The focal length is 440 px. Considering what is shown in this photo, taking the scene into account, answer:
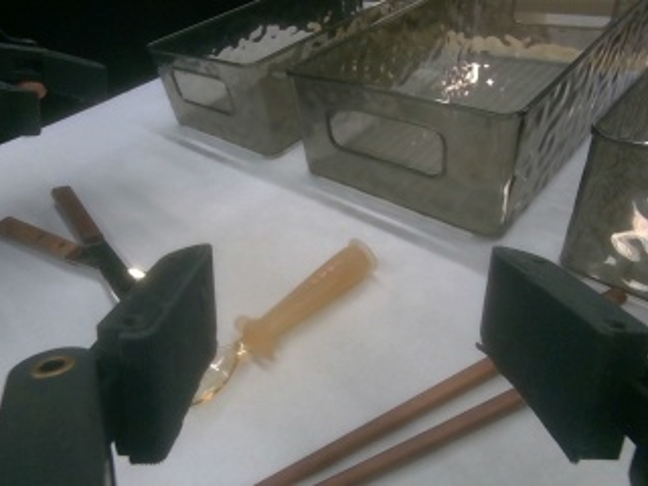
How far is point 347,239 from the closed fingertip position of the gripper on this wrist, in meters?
0.16

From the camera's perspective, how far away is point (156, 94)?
20.00 inches

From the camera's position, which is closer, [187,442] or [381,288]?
[187,442]

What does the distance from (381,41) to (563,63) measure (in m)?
0.18

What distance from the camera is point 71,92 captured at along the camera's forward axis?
0.29 metres

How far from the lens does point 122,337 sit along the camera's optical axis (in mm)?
63

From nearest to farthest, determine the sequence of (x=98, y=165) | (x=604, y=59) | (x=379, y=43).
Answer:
1. (x=604, y=59)
2. (x=379, y=43)
3. (x=98, y=165)

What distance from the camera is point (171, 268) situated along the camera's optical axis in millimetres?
84

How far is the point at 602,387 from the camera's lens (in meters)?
0.07

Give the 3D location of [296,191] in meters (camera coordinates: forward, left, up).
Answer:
(0.316, 0.020, 0.037)

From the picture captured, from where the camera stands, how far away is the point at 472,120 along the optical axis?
8.28 inches

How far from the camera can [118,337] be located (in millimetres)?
64

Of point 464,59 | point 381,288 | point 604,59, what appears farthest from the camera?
point 464,59

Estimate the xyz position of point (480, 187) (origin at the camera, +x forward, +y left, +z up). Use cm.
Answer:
(23.0, -8.1, 2.9)

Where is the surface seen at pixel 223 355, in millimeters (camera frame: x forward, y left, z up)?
(216, 50, -56)

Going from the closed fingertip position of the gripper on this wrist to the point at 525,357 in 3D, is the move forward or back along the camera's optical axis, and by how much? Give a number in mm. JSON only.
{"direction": "back", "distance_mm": 28}

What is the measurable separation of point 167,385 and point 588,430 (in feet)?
0.22

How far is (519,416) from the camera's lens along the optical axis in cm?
17.5

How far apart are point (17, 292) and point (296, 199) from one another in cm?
19.1

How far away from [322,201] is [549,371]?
0.23 m

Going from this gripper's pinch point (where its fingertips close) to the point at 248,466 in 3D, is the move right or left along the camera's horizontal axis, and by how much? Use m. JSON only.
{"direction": "left", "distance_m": 0.035}

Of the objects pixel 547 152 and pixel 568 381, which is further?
pixel 547 152

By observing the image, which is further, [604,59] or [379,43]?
[379,43]

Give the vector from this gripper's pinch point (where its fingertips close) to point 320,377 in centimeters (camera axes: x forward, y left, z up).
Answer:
(8.7, 0.6, -5.5)

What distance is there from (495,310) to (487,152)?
0.14 m

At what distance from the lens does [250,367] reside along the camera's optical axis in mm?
209

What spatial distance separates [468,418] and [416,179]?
0.14 metres
